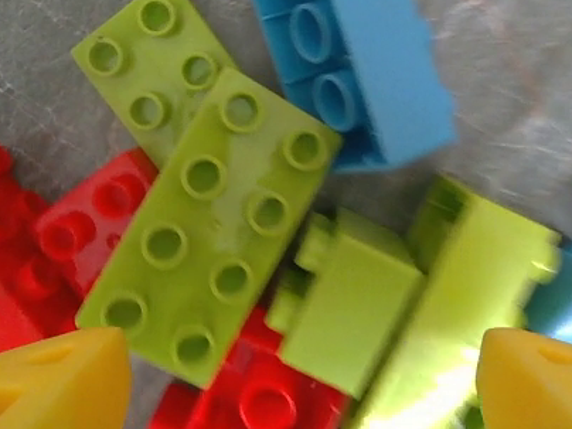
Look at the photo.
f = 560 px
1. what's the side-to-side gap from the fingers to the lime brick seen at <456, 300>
right: 3.3 cm
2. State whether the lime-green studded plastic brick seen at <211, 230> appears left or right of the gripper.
left
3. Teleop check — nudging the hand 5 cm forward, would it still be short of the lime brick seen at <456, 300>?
no
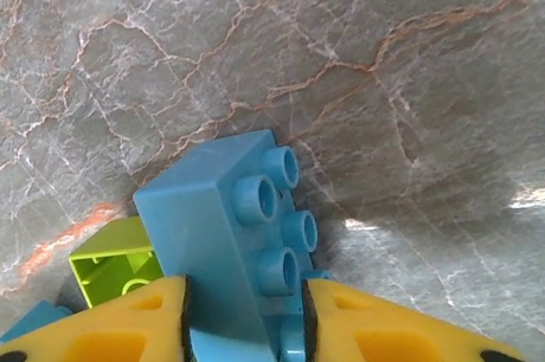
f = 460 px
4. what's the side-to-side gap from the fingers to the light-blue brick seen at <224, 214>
left: 0.5 cm
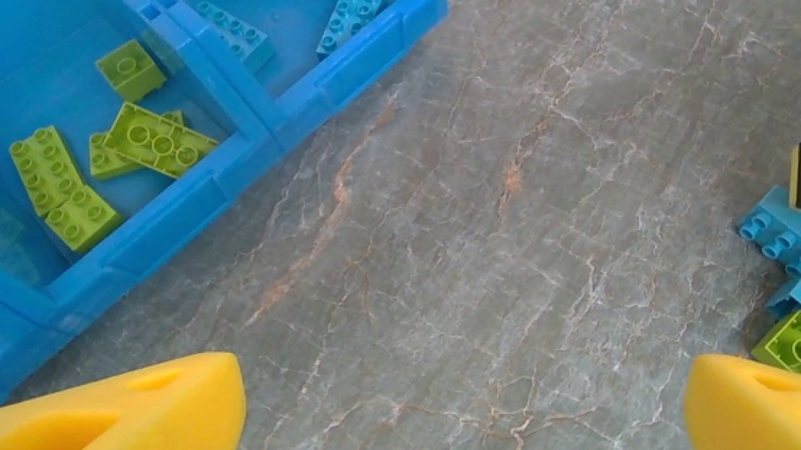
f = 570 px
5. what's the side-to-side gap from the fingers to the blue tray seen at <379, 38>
left: 5.4 cm
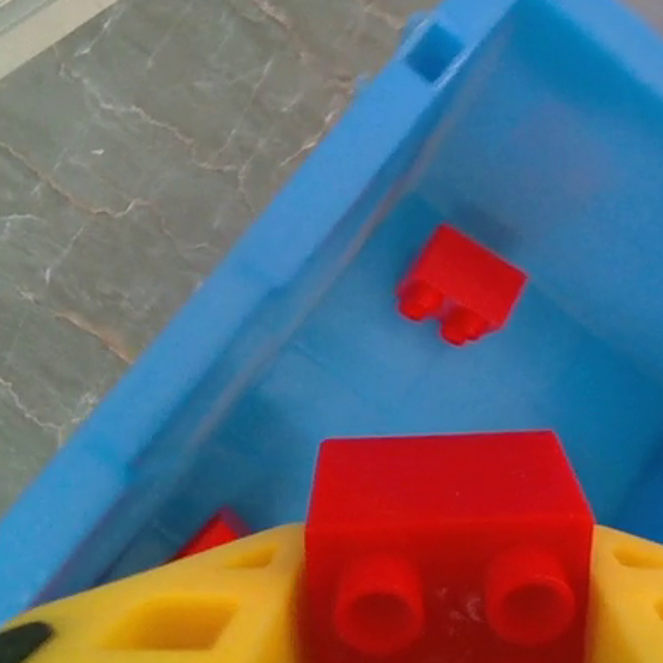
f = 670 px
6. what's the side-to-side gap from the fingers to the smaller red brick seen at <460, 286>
right: 0.5 cm
